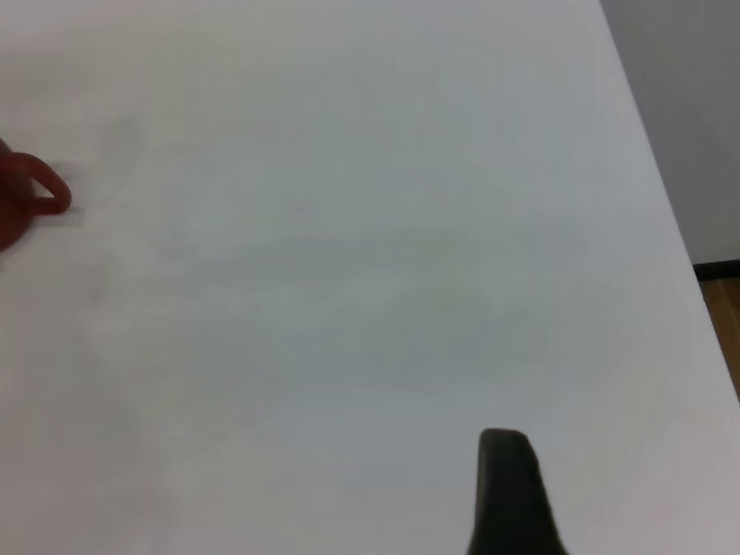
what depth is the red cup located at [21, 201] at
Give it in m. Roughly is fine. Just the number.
0.55
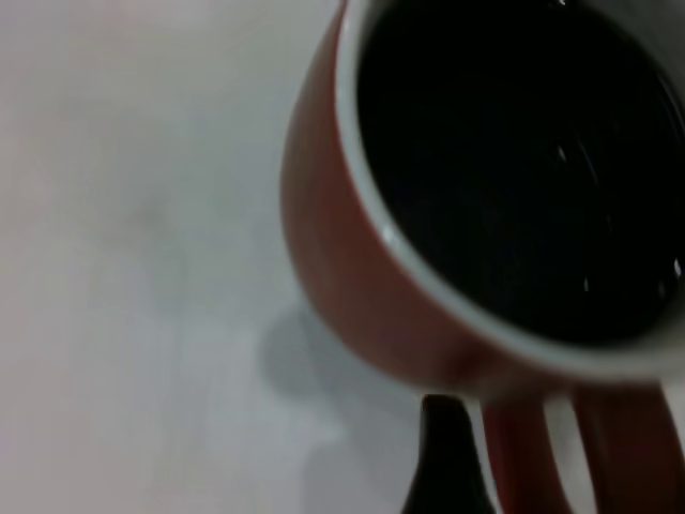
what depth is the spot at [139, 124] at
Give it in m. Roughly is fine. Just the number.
0.20
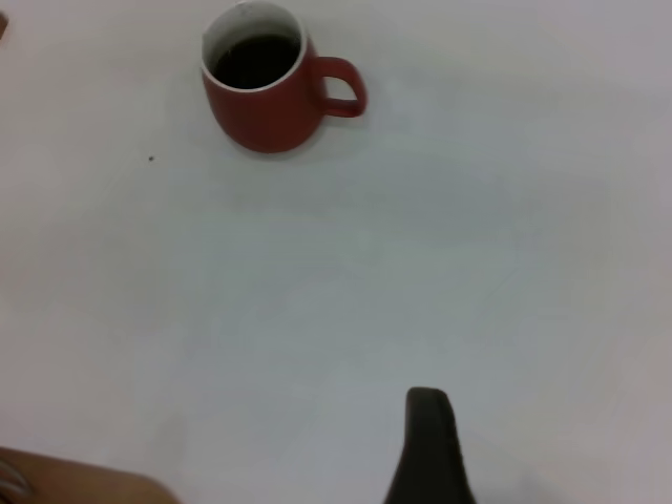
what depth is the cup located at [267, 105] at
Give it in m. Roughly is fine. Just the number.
0.47
